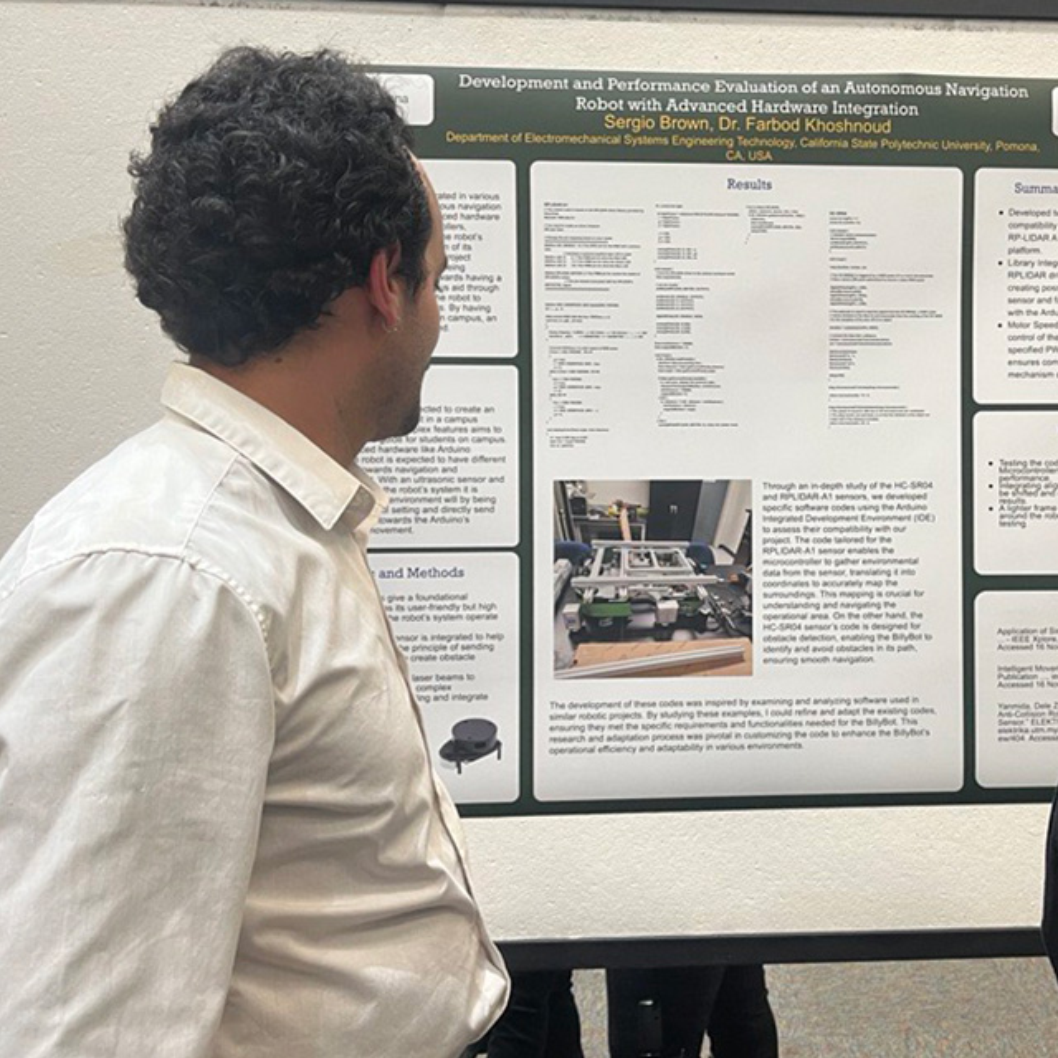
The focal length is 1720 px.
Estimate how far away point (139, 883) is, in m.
1.262
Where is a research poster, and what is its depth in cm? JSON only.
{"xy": [791, 428], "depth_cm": 197.6}
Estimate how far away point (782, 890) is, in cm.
197.9
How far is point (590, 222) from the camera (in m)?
1.943
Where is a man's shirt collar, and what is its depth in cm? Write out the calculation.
Pixel: (276, 450)
Opposite edges: (169, 376), (376, 519)
Apparent size = √((376 − 169)² + (519 − 376)²) = 252 px
Actual size ≈ 21.3 cm
Distance from the camera = focal length × actual size ÷ apparent size = 1720 × 21.3 ÷ 252 = 145.4 cm
